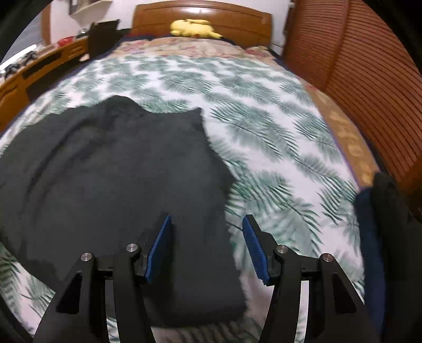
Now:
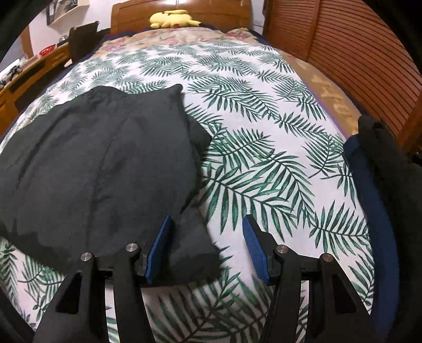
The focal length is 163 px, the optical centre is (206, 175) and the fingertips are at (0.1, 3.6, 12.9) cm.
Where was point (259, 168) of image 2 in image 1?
[278, 216]
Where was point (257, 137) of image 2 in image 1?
[278, 181]
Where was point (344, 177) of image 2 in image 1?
[350, 226]
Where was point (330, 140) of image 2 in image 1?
[342, 186]
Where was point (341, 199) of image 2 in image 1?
[345, 247]
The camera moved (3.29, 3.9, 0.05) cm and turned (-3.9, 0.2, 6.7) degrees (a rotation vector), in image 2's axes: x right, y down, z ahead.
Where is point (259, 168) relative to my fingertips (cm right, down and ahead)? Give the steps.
Match in image 1: (278, 216)
Lens distortion: too large to triangulate
Depth ~ 20.2 cm
Right of the camera ~ 6.8 cm
Down from the camera ~ -0.9 cm
From the fingertips = (right, down, depth) - fingertips = (6.8, -0.9, 20.2) - (0.1, 3.6, 12.9) = (6.7, -4.5, 7.3) cm
Would closing now pinch that exact spot? no
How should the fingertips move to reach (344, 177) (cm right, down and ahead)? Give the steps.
Match in image 1: (350, 226)
Lens distortion: too large to triangulate
Depth ~ 17.9 cm
Right of the camera ~ 20.7 cm
Down from the camera ~ 0.4 cm
From the fingertips = (right, down, depth) - fingertips = (20.7, 0.4, 17.9) - (0.1, 3.6, 12.9) = (20.6, -3.2, 5.0) cm
Would closing now pinch that exact spot? no
